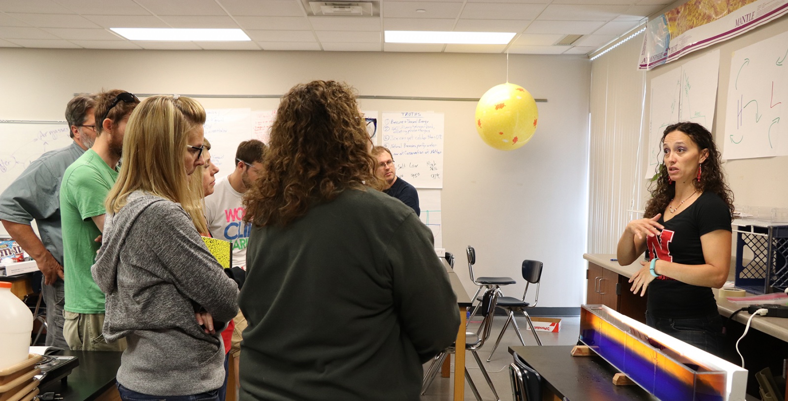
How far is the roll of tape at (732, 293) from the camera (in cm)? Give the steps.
Edge pixels: (718, 292), (746, 292)
Real size ≈ 11.9 cm
Apparent size = 746 − 718 = 28 px
Focal length ≈ 540 px
Depth = focal length × real size / apparent size = 540 × 11.9 / 28 = 229.5 cm
